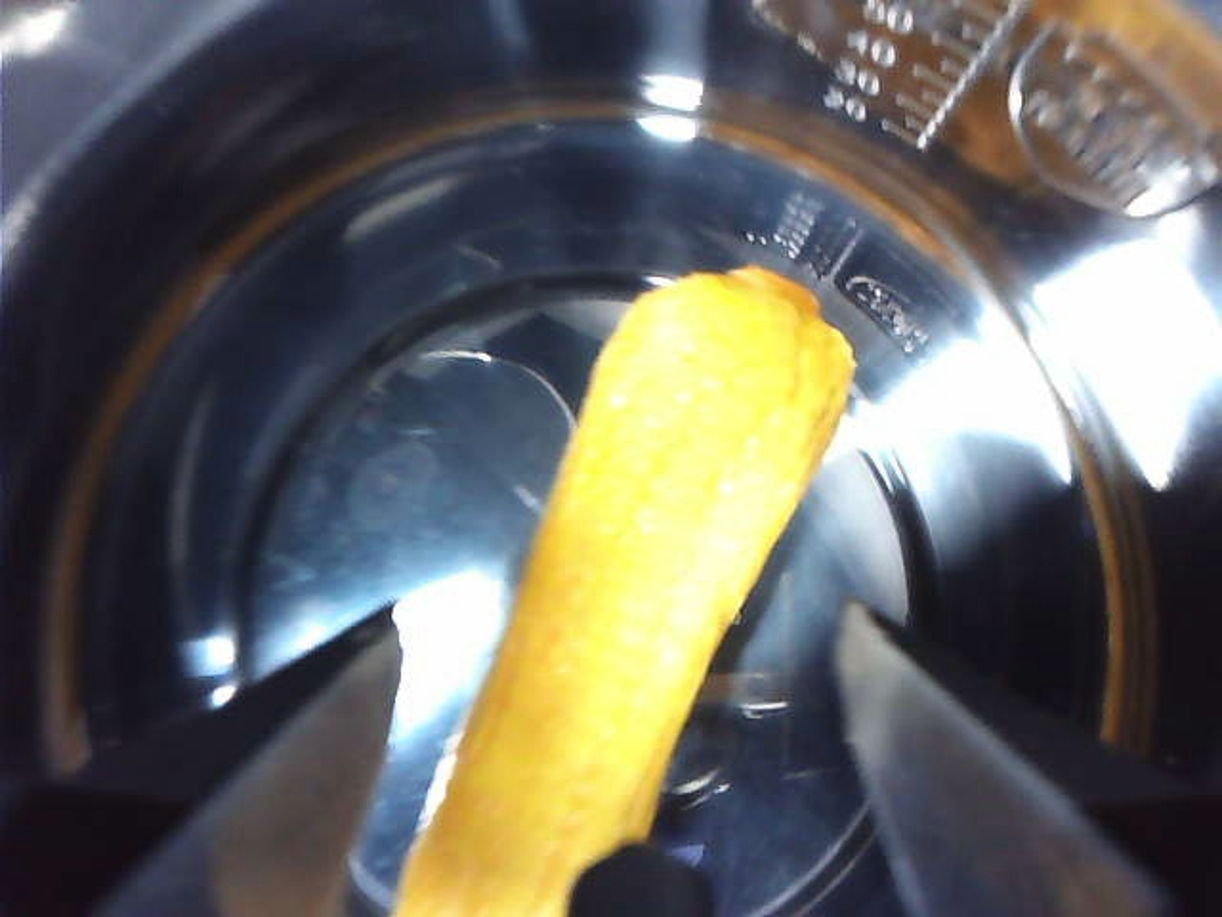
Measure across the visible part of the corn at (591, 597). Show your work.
True span ≈ 3.1 cm
Edge pixels: (523, 571), (716, 646)
Span in the image = √((716 − 523)² + (646 − 571)²) = 207 px
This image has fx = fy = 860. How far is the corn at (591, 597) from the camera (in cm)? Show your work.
Distance from the camera = focal length × true span ÷ span in the image = 860 × 3.1 ÷ 207 = 12.9 cm
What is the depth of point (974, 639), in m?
0.156
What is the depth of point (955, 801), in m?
0.098
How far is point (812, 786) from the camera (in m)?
0.164
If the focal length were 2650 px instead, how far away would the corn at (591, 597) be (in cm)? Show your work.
Distance from the camera = focal length × true span ÷ span in the image = 2650 × 3.1 ÷ 207 = 39.7 cm
